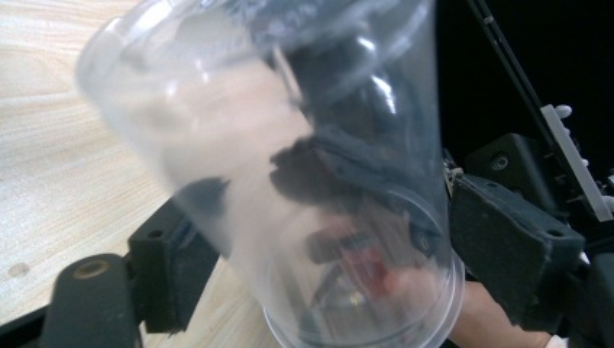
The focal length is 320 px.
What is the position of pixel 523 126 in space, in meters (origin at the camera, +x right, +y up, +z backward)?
(0.113, 0.025, -0.162)

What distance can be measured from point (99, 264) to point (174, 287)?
16 mm

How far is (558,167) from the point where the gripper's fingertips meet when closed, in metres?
0.116

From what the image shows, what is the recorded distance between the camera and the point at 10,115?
0.161m

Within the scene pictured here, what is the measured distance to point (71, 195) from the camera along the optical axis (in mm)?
166

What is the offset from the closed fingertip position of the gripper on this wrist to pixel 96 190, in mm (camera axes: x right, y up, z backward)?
(-130, -2, -64)

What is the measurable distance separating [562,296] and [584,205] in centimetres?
10.4

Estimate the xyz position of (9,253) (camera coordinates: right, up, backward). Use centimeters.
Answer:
(-12.8, -3.4, -13.5)

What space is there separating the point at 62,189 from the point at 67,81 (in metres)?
0.076

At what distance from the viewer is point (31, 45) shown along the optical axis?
0.188 metres

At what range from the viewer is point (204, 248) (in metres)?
0.086

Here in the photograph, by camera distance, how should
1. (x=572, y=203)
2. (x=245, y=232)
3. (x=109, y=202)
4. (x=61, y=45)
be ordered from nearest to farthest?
(x=245, y=232)
(x=572, y=203)
(x=109, y=202)
(x=61, y=45)

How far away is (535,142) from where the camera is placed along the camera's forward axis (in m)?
0.154

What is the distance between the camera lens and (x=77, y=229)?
16.0 centimetres

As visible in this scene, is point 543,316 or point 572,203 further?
point 572,203

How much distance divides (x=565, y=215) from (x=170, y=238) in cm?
16.2

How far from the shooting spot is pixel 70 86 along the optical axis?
0.195 meters

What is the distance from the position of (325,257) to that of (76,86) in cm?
20.0

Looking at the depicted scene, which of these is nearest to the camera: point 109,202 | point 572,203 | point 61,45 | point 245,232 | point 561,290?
point 561,290

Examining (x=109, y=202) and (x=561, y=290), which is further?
(x=109, y=202)

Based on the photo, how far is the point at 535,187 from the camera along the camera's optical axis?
14.5 cm

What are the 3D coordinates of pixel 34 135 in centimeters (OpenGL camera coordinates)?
(-14.4, 2.0, -16.5)

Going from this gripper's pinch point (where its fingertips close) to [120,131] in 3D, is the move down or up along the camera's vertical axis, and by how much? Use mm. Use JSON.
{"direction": "up", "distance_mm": 36}

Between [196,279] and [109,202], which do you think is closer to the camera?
[196,279]

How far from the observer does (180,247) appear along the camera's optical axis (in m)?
0.072

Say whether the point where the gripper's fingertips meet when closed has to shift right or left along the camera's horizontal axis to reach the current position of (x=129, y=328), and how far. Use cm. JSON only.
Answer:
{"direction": "left", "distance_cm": 3.8}

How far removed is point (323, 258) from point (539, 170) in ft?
0.391
